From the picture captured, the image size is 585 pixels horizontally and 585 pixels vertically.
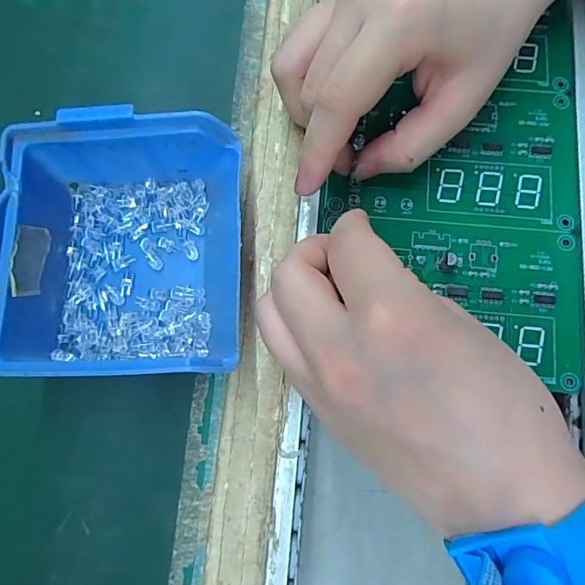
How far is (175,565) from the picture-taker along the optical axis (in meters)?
0.19

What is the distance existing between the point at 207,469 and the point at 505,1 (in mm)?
226

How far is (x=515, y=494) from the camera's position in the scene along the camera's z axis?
138mm

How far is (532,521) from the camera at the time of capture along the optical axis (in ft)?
0.45

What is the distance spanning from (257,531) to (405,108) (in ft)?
0.65

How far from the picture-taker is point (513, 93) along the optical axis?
0.24 m

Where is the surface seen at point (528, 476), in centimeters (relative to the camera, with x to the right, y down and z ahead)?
(6.8, 5.3, 13.6)

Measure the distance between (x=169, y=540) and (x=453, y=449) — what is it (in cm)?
12.4

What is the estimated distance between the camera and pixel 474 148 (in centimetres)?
23.9

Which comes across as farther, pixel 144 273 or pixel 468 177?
pixel 468 177

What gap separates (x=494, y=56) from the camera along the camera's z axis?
194 mm

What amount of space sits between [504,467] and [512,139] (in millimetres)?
173

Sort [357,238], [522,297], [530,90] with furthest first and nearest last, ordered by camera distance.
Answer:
[530,90]
[522,297]
[357,238]

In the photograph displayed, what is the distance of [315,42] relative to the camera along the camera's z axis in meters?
0.20

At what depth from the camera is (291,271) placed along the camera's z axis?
16.5 centimetres

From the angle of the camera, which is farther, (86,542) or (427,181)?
(427,181)

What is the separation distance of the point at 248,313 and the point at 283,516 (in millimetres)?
89

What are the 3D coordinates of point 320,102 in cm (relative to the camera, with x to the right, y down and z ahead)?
(1.1, -7.3, 17.8)

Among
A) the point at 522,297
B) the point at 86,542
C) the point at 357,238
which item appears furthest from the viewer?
the point at 522,297

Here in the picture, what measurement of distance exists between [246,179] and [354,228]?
0.08m

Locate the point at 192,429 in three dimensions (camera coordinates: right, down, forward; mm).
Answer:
(-43, 59, 199)

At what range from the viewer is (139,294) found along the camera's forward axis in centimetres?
21.1

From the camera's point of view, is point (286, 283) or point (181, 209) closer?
point (286, 283)
